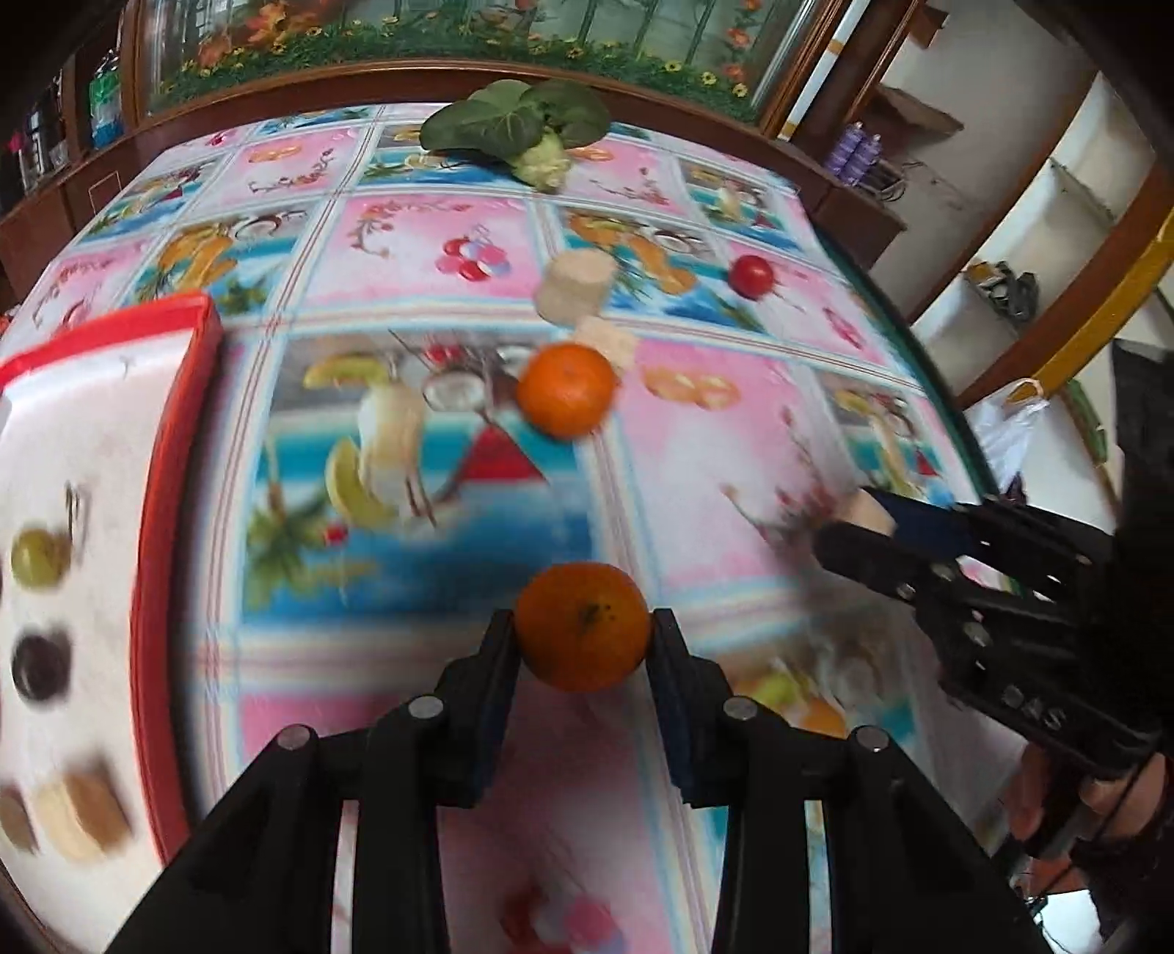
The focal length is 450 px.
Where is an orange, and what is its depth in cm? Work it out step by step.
Position in the image: (584, 628)
Endpoints: (514, 627), (651, 627)
Size in the image = 651 - 514 = 137 px
Real size ≈ 3.3 cm
Distance from the camera = focal length * real size / size in the image = 450 * 3.3 / 137 = 10.8 cm
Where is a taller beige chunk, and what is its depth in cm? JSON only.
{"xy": [574, 285], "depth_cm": 17.9}
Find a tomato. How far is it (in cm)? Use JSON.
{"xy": [753, 276], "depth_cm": 25.0}
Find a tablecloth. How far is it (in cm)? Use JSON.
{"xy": [734, 456], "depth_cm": 19.1}
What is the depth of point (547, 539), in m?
0.150
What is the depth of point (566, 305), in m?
0.188
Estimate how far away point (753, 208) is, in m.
0.366
